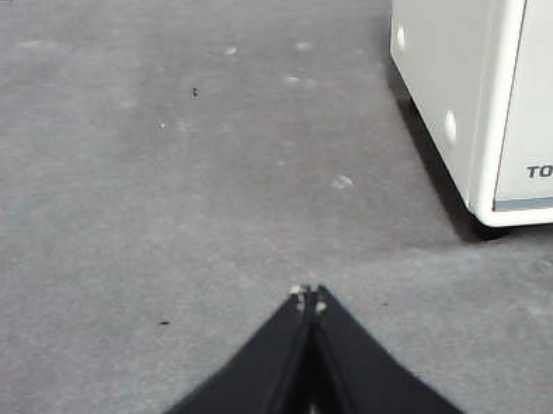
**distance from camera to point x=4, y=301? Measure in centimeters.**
About 30.8cm

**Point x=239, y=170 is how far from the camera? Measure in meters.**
About 0.396m

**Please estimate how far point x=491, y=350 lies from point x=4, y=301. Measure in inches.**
About 8.7in

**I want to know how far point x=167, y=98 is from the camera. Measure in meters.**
About 0.486m

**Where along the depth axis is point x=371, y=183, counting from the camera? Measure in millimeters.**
About 376mm

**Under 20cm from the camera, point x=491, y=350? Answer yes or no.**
No

